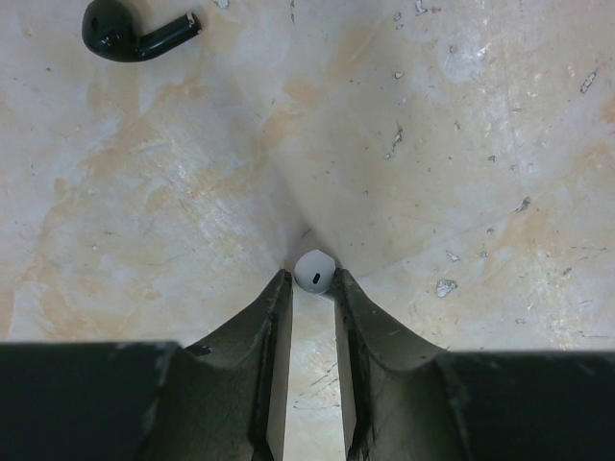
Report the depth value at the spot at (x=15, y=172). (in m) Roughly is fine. 0.13
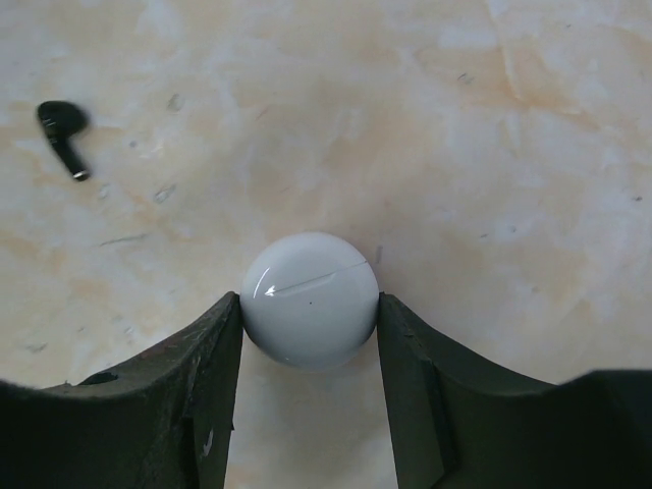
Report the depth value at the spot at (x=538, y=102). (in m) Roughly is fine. 0.17
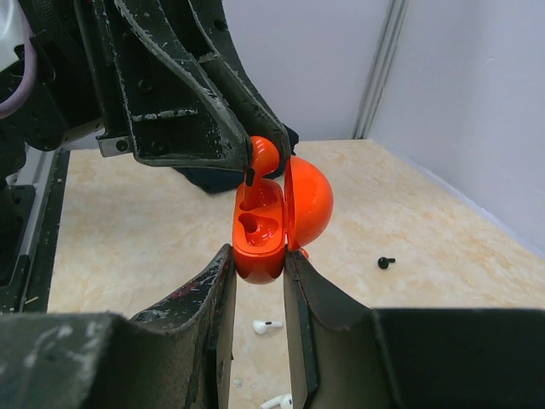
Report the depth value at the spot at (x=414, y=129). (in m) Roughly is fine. 0.79
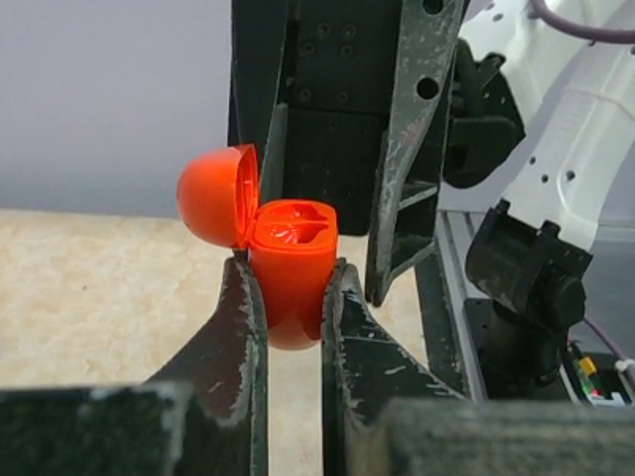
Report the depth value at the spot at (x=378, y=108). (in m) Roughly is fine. 0.24
